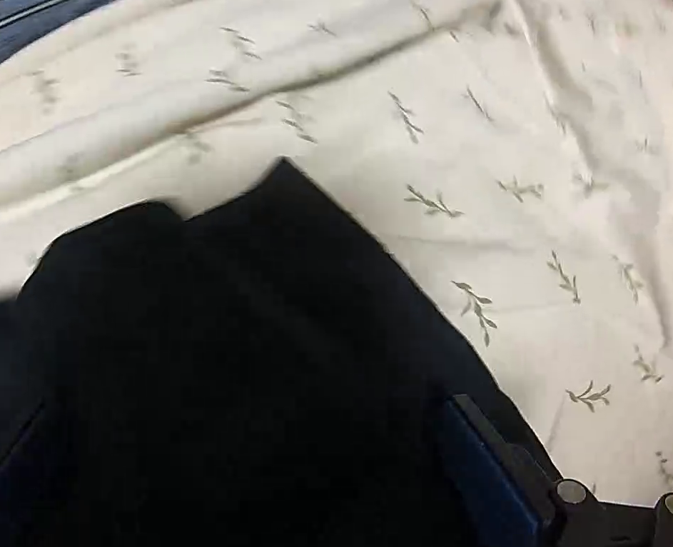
1. Can you tell me whether the spot at (168, 212) or the cream leaf-print sheet located at (512, 163) is closer to the camera?
The spot at (168, 212).
2. What's the straight distance from the cream leaf-print sheet located at (512, 163) over to the spot at (292, 57) (cm)?
12.0 centimetres.
3. Please give distance of the spot at (363, 154) from the spot at (168, 212). I need it in cm.
8.7 centimetres.
4. From this vantage point, how far off is the spot at (36, 244) (cm)?
14.5 centimetres.
5. Depth reading at the spot at (292, 57) (cm)?
19.5 centimetres.
6. What's farther from the viewpoint: the spot at (363, 154) or the spot at (166, 167)?
The spot at (363, 154).
7. I'm wondering how far the spot at (166, 167) is from the spot at (238, 37). I need it in cm.
8.6 centimetres.
8. Judge whether the spot at (238, 37) lies more than 10 centimetres away from the camera.
Yes.
